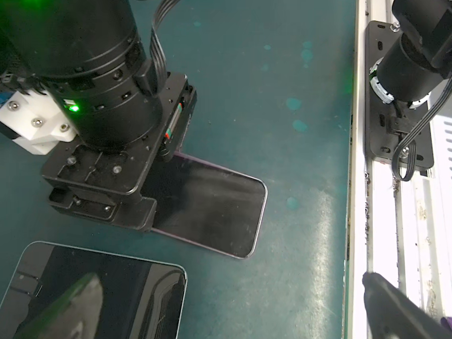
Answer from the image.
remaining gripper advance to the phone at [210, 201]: 6.1 inches
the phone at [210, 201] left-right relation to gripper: left
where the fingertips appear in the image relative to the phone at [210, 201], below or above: below
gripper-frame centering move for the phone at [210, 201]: left: 0.7 inches and down: 3.4 inches
